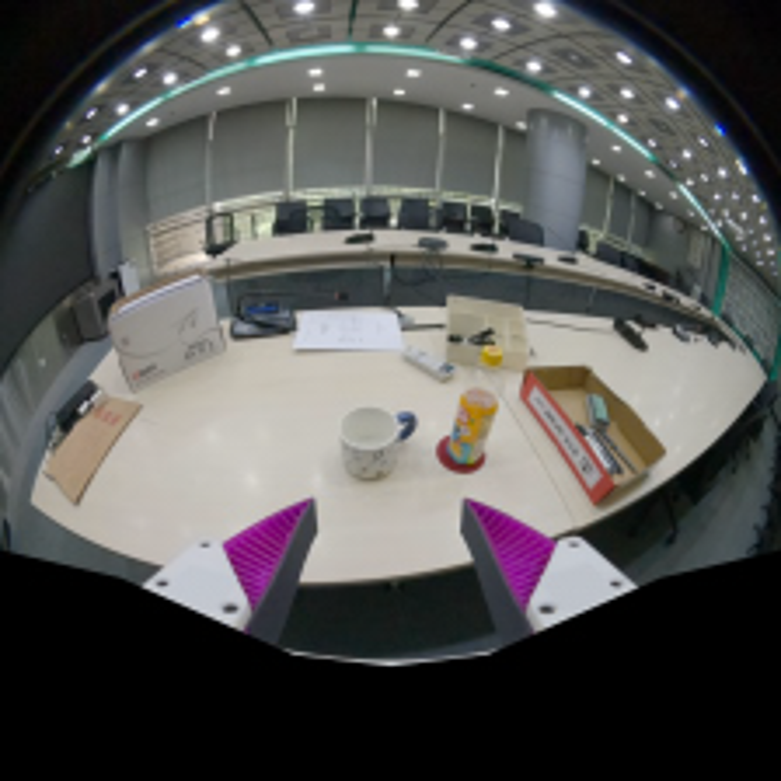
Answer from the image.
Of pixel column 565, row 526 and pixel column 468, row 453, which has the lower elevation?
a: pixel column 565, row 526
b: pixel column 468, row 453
a
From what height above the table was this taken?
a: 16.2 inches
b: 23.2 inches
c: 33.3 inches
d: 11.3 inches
a
